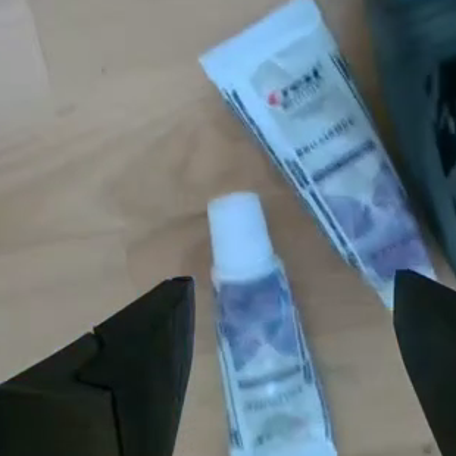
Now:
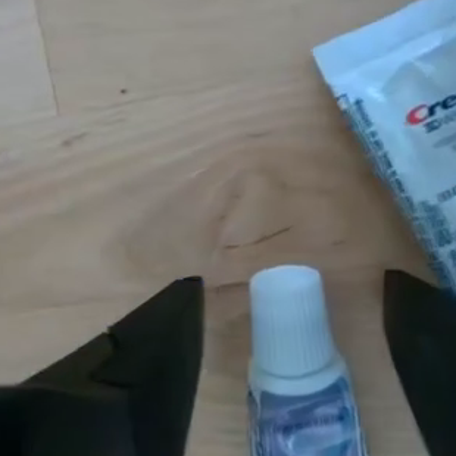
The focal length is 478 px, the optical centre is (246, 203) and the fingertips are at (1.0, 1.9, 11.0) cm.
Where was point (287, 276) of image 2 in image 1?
[235, 201]
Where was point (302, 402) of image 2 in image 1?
[250, 287]
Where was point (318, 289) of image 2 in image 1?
[257, 206]
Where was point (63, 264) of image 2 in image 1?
[66, 208]
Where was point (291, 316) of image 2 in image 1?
[240, 228]
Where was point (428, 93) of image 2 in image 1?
[283, 80]
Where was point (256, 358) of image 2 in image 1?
[216, 260]
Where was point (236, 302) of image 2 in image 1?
[200, 226]
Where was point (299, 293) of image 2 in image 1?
[243, 209]
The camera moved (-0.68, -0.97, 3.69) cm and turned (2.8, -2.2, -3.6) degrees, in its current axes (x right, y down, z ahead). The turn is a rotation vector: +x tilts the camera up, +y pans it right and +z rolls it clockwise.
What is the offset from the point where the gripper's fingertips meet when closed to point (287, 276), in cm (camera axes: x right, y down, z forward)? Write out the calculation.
Match in image 1: (235, 201)
Lens distortion: small
Without the rotation = (235, 201) rotated by (-2.8, 2.2, 3.6) degrees = (253, 224)
Shift in y = 224 - 276 = -52 px
Pixels from centre = 224 - 203 = 21 px
Depth = (focal length · move down - pixels from centre · move ahead) / shift = (478 · (-0.97) - 21 · 3.69) / (-52) = (-463.66 - 77.49) / (-52) = -541.15 / (-52) = 10.4 cm
Right of the camera = (x - centre x) · depth / focal length = (287 - 246) · 10.4 / 478 = 0.9 cm
Down from the camera = (y - centre y) · depth / focal length = (276 - 203) · 10.4 / 478 = 1.6 cm
From the fingertips = (right, down, depth) - fingertips = (0.9, 1.6, 10.4) - (1.0, 1.9, 11.0) = (-0.1, -0.3, -0.6) cm
Is that point where the fingertips would close? yes
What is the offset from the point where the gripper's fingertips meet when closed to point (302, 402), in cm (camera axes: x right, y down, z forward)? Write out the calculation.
Match in image 1: (250, 287)
Lens distortion: small
Without the rotation = (250, 287) rotated by (-2.8, 2.2, 3.6) degrees = (262, 312)
Shift in y = 312 - 402 = -90 px
Pixels from centre = 312 - 203 = 109 px
Depth = (focal length · move down - pixels from centre · move ahead) / shift = (478 · (-0.97) - 109 · 3.69) / (-90) = (-463.66 - 402.21) / (-90) = -865.87 / (-90) = 9.6 cm
Right of the camera = (x - centre x) · depth / focal length = (302 - 246) · 9.6 / 478 = 1.1 cm
Down from the camera = (y - centre y) · depth / focal length = (402 - 203) · 9.6 / 478 = 4.0 cm
From the fingertips = (right, down, depth) - fingertips = (1.1, 4.0, 9.6) - (1.0, 1.9, 11.0) = (0.1, 2.1, -1.4) cm
Is that point where the fingertips would close? maybe
